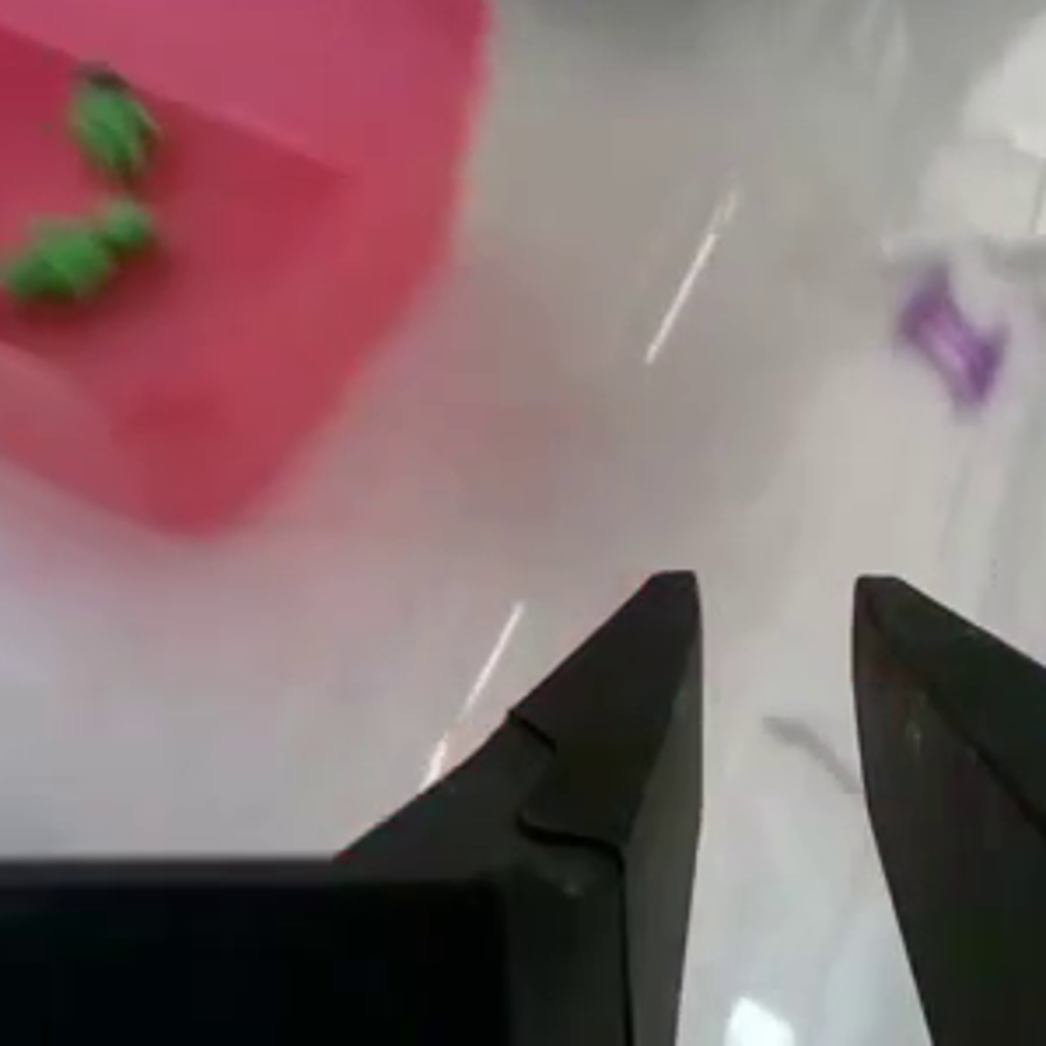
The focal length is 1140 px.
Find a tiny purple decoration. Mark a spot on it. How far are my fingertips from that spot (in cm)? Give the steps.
Where the fingertips would meet: at (783, 625), depth ≈ 11.0 cm
Tiny purple decoration: at (960, 348), depth ≈ 29.8 cm
Forward = object depth - fingertip depth = 29.8 - 11.0 = 18.8 cm
Right of the fingertips ≈ 6.4 cm
Down from the fingertips ≈ -4.0 cm
Distance = √(forward² + right² + down²) = √(18.8² + 6.4² + (-4.0)²) = 20.3 cm
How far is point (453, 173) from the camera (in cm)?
26.0
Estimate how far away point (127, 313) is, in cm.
26.2
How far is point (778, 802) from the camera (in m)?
0.226
